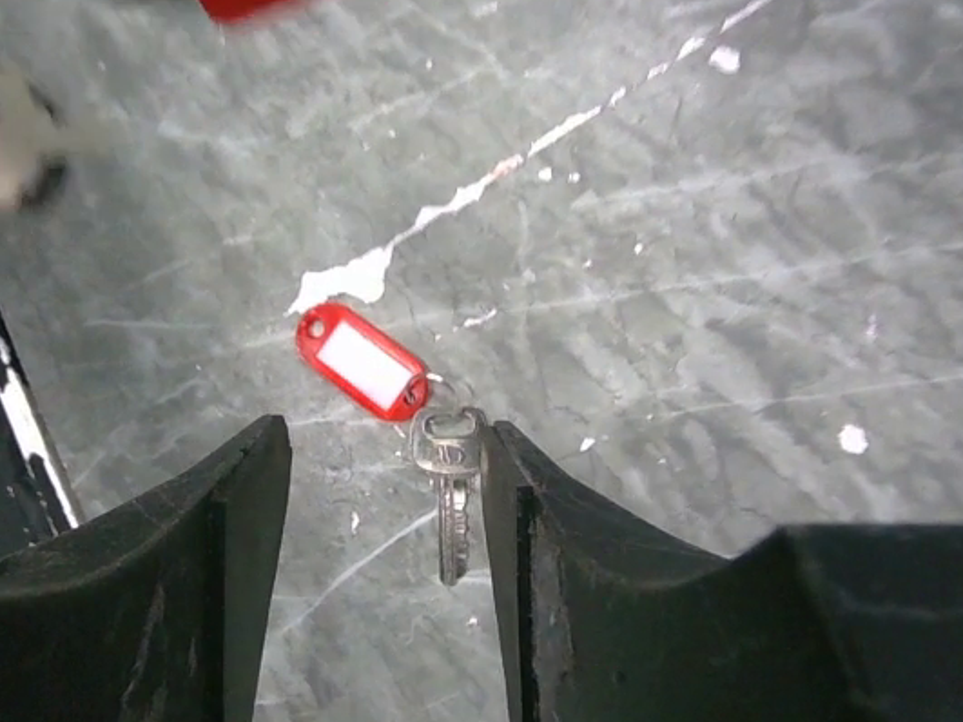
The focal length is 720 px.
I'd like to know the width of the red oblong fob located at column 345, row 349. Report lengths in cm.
Side to side, the width of the red oblong fob located at column 345, row 349 is about 2 centimetres.

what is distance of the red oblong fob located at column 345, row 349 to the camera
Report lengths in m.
The red oblong fob located at column 345, row 349 sits 0.22 metres from the camera.

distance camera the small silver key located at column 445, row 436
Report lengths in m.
The distance between the lens and the small silver key located at column 445, row 436 is 0.22 metres.

